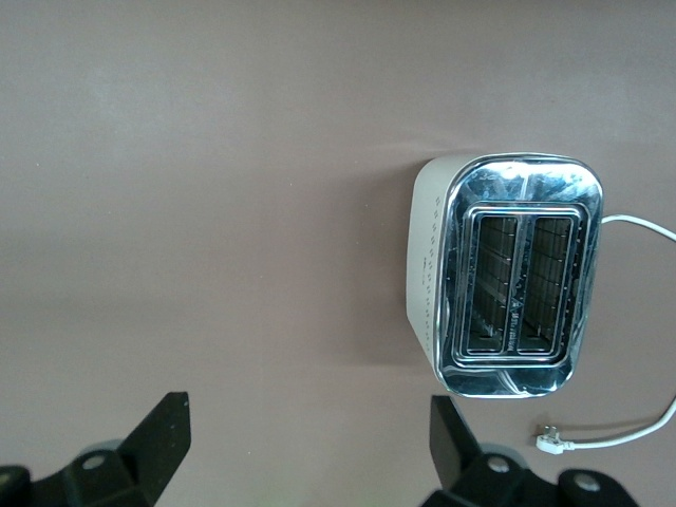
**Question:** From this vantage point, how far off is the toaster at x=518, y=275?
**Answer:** I'd say 39.4 cm.

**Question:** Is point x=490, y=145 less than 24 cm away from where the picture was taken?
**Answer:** No.

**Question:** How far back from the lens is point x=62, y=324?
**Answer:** Depth: 57.5 cm.

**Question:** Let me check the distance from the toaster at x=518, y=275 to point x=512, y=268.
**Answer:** Close to 0.9 cm.

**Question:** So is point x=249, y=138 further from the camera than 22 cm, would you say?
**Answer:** Yes.

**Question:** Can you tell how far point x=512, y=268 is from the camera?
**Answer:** The depth is 39.1 cm.

